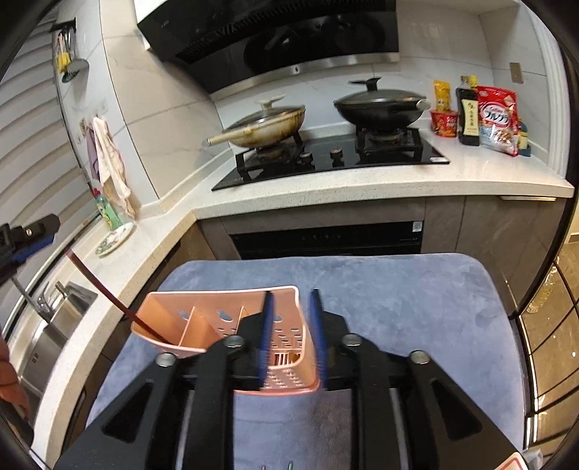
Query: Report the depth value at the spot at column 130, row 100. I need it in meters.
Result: about 0.495m
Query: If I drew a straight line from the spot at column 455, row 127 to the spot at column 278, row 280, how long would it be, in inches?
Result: about 34.6in
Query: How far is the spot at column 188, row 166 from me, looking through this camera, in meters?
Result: about 0.815m
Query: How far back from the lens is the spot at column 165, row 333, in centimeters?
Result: about 23.5cm
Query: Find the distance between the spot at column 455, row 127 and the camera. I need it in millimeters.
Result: about 617mm
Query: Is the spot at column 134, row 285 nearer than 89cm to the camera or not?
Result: yep
